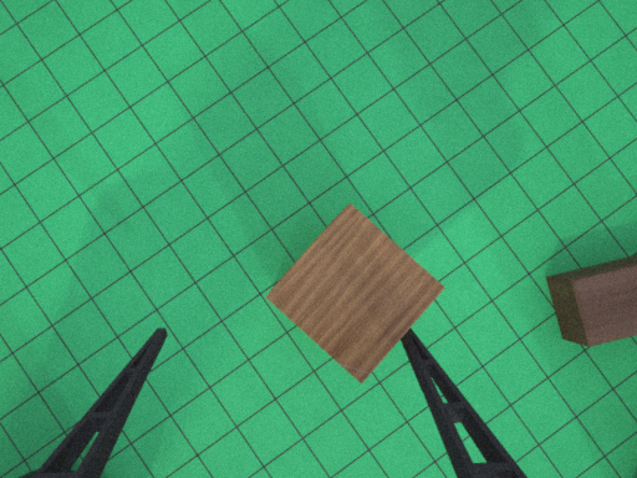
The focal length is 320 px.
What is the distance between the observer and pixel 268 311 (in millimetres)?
159

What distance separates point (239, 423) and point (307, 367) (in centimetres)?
4.4

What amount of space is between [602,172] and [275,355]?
7.62 inches

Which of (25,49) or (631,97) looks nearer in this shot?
(25,49)

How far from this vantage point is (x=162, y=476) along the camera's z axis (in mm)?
149

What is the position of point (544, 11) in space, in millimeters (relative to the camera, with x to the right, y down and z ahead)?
(119, -120, 183)

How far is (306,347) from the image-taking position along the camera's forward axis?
160 millimetres

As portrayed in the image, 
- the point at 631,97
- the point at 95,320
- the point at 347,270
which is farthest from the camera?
the point at 631,97

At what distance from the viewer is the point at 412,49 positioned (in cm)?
17.5

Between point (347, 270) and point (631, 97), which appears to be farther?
point (631, 97)

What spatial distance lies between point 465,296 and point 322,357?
0.259ft

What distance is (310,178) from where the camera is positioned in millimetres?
166

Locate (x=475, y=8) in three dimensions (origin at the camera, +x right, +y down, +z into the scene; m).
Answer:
(0.082, -0.122, 0.180)

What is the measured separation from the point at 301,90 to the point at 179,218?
0.301 feet

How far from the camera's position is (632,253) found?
178 mm

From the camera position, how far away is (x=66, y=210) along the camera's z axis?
0.15 m

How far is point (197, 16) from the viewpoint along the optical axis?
167 mm

